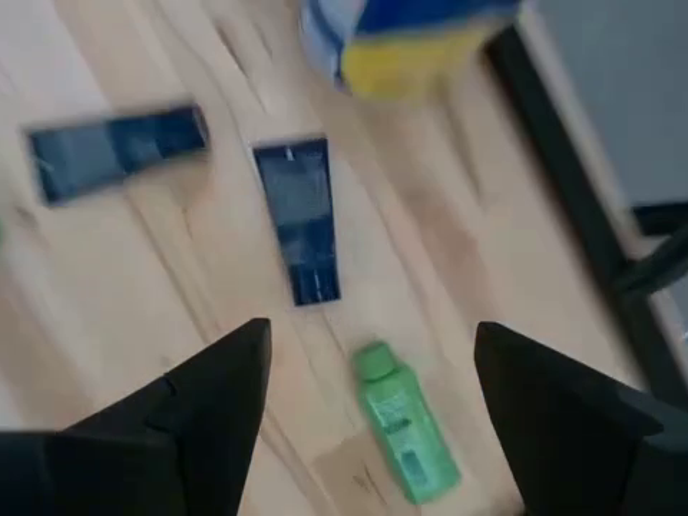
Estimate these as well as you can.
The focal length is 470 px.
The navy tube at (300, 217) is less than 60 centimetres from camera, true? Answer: Yep.
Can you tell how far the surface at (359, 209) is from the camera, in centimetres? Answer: 29.5 centimetres.
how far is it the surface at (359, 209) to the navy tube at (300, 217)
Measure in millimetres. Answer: 42 millimetres.
